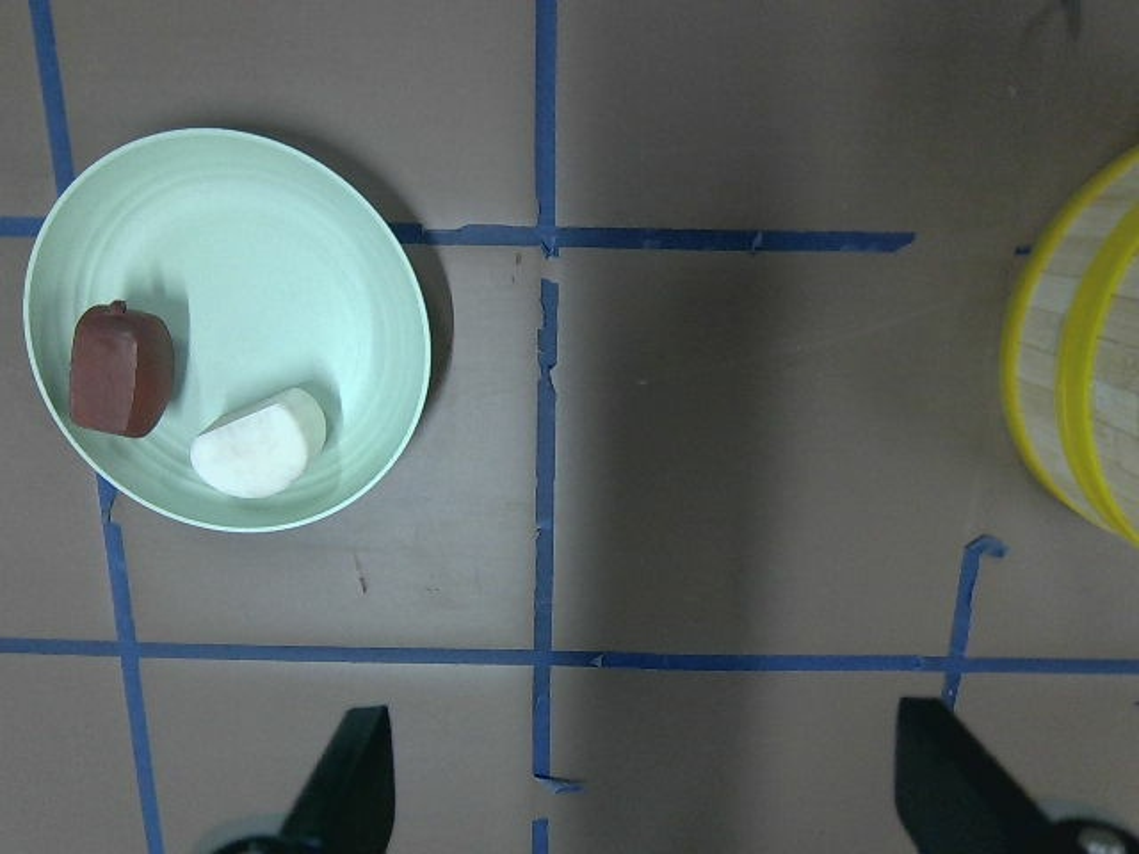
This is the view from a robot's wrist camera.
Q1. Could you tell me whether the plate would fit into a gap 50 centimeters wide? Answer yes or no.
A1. Yes.

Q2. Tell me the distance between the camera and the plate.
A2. Around 40.8 centimeters.

